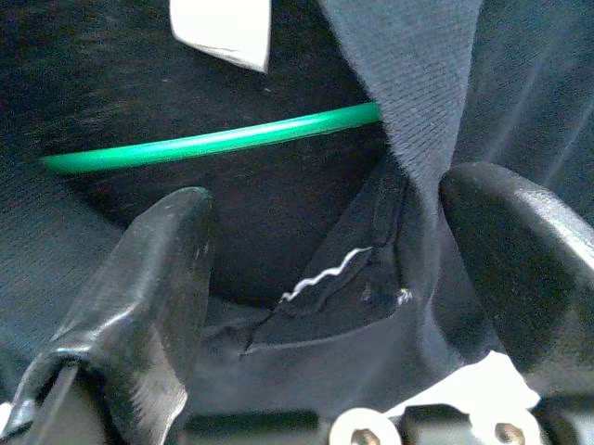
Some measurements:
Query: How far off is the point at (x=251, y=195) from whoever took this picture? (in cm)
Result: Approximately 12.0 centimeters.
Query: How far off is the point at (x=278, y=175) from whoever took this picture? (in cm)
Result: Approximately 11.8 centimeters.
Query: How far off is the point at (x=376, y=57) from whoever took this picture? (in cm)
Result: Approximately 7.3 centimeters.
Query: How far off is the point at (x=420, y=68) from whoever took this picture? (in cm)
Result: Approximately 7.9 centimeters.
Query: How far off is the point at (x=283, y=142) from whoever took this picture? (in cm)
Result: Approximately 11.0 centimeters.
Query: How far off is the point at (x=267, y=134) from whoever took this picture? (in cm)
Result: Approximately 9.8 centimeters.
